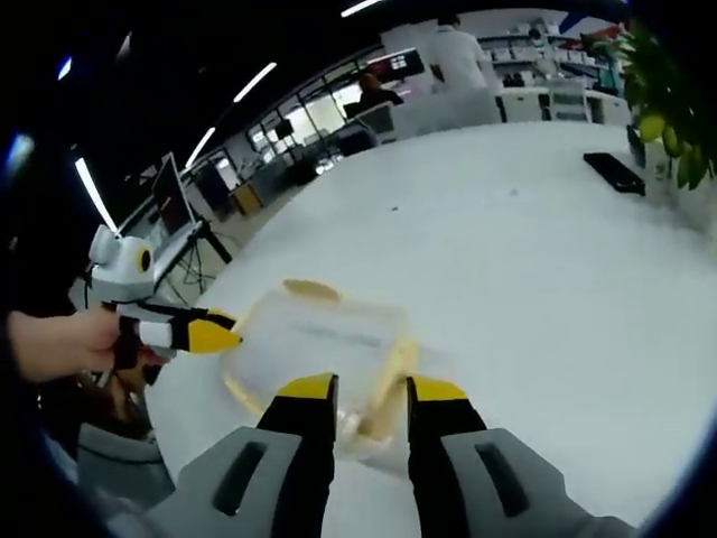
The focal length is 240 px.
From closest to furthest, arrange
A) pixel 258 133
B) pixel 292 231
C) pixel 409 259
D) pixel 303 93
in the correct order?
pixel 409 259, pixel 292 231, pixel 303 93, pixel 258 133

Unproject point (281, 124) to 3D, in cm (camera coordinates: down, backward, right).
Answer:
(-302.2, -394.7, -177.1)

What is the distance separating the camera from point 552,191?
275mm

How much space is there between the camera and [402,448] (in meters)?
0.141

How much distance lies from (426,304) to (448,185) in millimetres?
277

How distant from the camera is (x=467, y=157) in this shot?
0.484 meters

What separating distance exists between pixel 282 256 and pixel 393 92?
2.106m

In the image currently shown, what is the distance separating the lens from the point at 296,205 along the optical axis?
28.58 inches

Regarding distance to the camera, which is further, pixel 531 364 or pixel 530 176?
pixel 530 176

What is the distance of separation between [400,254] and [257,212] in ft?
16.439

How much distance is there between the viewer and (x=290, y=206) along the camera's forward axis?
2.449 ft

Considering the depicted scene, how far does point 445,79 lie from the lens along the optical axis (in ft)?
5.310

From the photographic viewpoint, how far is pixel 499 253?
24.1 centimetres

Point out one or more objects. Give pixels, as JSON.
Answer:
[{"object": "latch", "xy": [392, 381]}]

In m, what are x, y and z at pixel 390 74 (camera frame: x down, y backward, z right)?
(-2.479, -2.198, 0.275)

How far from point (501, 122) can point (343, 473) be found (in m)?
1.053

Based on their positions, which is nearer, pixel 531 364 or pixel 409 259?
pixel 531 364

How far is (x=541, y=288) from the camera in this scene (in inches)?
7.30
